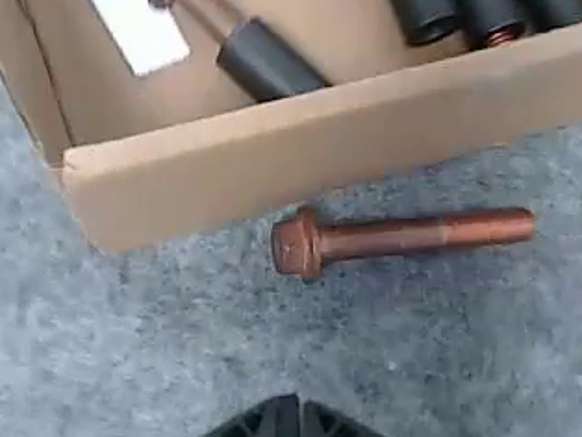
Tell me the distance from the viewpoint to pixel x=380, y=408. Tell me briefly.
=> 225 mm from the camera.
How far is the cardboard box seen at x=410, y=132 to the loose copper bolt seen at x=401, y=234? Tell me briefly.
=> approx 36 mm
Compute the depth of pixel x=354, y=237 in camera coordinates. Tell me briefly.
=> Maybe 224 mm.
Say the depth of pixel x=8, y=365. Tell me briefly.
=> I'd say 216 mm.
